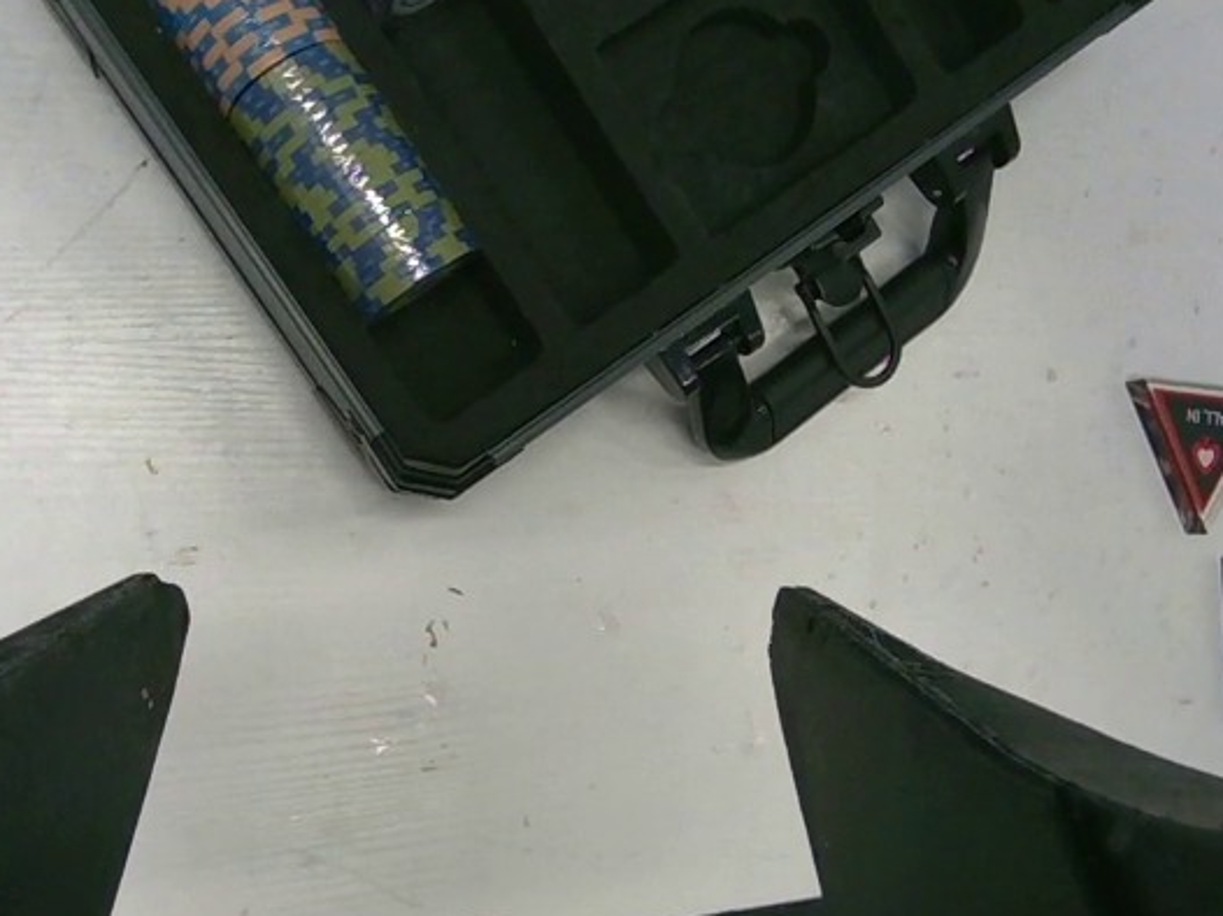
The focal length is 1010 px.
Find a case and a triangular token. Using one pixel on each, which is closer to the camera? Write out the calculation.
Case: pixel (673, 87), depth ≈ 31.7 cm
Triangular token: pixel (1198, 419), depth ≈ 41.3 cm
Compare the depths: 31.7 < 41.3
Closer to the camera: case
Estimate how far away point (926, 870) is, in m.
0.093
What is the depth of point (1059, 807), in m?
0.071
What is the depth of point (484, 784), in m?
0.340
